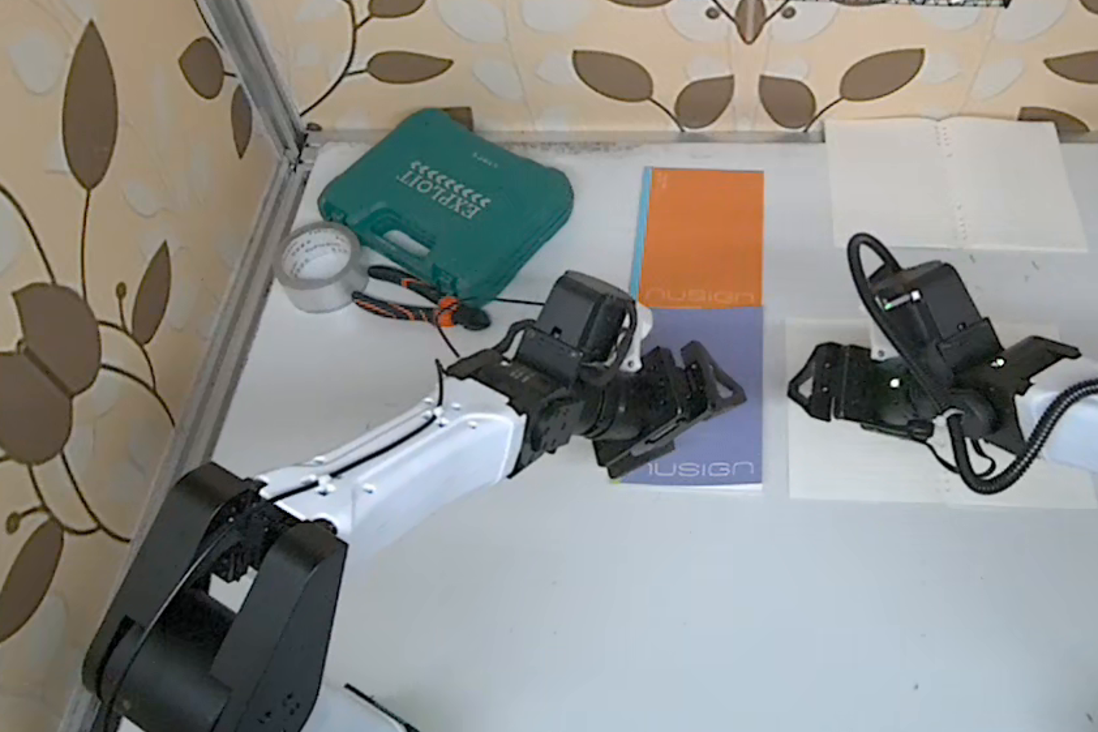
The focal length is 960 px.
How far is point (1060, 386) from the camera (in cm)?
62.7
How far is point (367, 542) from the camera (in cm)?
50.3
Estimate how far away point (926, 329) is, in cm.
72.6
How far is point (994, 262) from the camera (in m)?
1.106
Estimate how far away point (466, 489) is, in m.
0.598
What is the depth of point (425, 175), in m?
1.124
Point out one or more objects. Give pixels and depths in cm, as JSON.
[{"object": "clear tape roll", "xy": [322, 265], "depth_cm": 110.3}, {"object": "green plastic tool case", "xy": [430, 198], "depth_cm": 110.6}]
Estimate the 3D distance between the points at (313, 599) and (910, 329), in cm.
46.3
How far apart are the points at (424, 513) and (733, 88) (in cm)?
77.4
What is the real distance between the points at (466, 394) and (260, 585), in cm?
20.3
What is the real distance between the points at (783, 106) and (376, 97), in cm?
51.9
